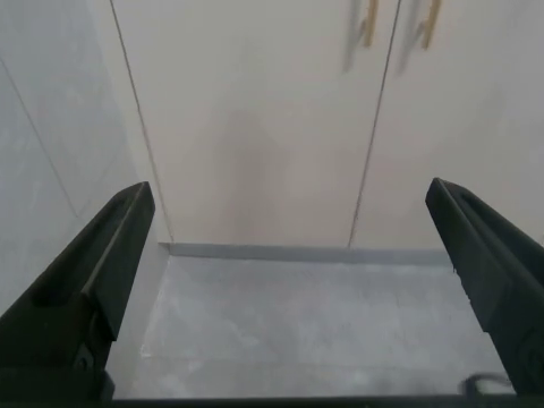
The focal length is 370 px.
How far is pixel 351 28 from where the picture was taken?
484 mm

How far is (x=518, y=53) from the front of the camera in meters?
0.501

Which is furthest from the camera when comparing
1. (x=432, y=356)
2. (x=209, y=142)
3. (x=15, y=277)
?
(x=432, y=356)

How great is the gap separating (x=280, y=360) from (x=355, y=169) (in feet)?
1.369

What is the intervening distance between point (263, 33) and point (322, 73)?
0.097 metres

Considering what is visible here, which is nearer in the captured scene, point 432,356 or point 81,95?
point 81,95

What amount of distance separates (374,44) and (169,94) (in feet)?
0.972

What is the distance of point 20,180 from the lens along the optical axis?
14.62 inches

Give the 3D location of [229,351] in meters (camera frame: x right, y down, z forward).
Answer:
(-0.089, 0.307, 0.758)

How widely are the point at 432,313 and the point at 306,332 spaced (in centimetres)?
28.7

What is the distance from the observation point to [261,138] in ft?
1.918

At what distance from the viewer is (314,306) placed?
0.839 m

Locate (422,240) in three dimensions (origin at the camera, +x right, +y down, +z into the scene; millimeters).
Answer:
(290, 72, 718)

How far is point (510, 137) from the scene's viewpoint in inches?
22.82

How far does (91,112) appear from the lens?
48.8cm

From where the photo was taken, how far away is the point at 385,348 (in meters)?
0.768

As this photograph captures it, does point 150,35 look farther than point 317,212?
No

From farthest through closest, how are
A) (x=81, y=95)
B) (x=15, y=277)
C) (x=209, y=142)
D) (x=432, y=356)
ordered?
(x=432, y=356) → (x=209, y=142) → (x=81, y=95) → (x=15, y=277)

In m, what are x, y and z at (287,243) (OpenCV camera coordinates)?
(0.030, 0.079, 0.748)

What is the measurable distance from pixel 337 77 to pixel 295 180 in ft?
0.609

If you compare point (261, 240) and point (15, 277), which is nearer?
point (15, 277)

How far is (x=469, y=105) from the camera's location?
54.8 centimetres

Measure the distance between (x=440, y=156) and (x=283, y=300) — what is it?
18.04 inches
